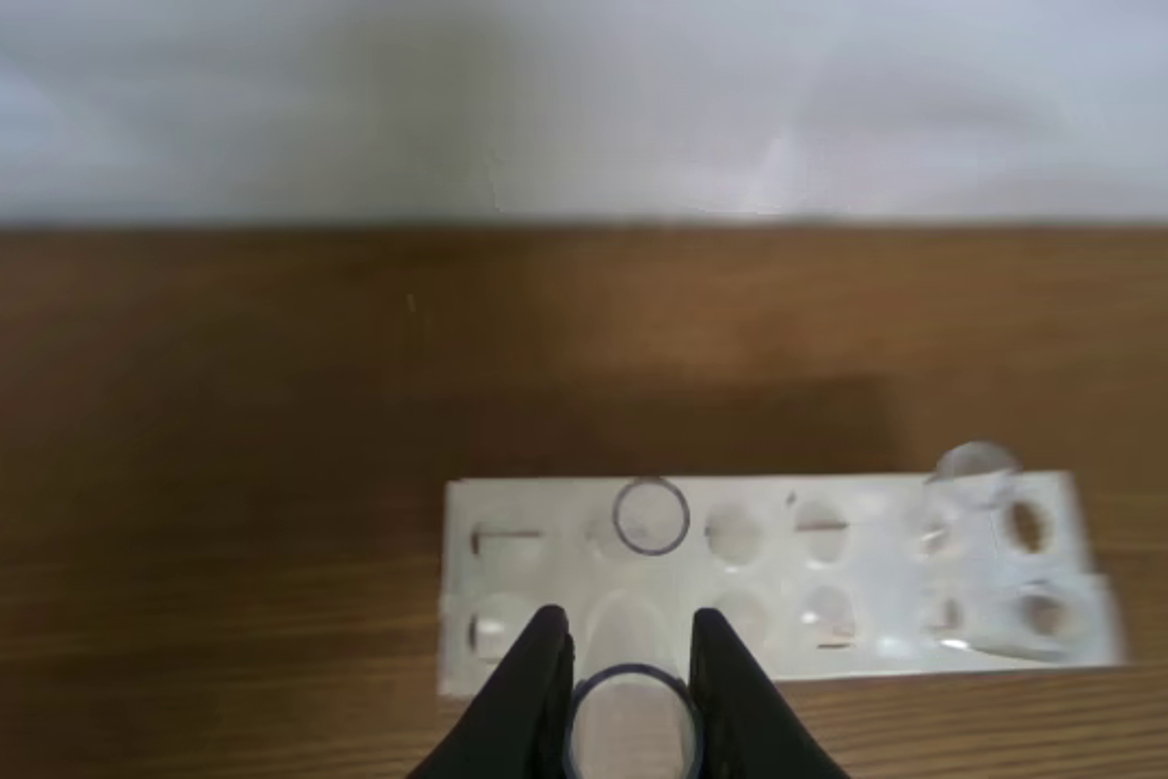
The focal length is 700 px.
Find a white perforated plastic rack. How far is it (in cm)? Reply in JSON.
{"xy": [874, 574], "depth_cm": 18.9}
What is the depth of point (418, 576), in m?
0.262
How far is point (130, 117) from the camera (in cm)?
24.4
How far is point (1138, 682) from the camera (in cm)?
27.9
